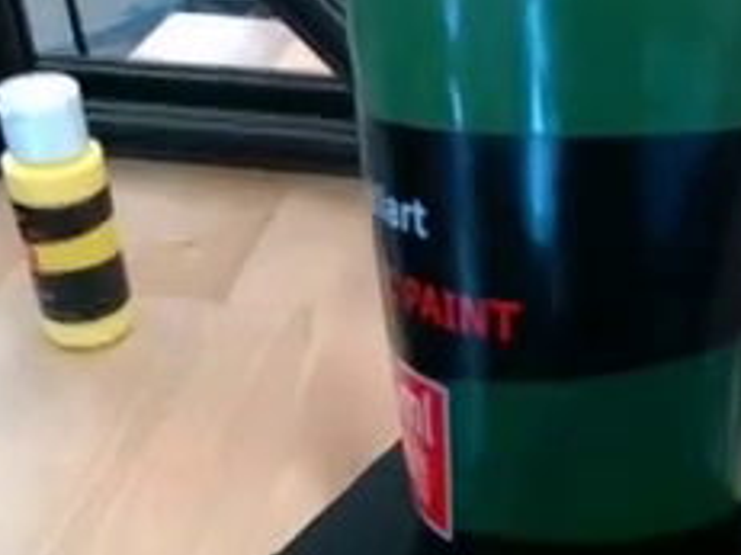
**Can you confirm whether the yellow bottle is narrower than 8 centimeters?
a. No
b. Yes**
b

**To be horizontally centred in the wrist-camera photo, does the yellow bottle need to move right or left?
a. left
b. right**
b

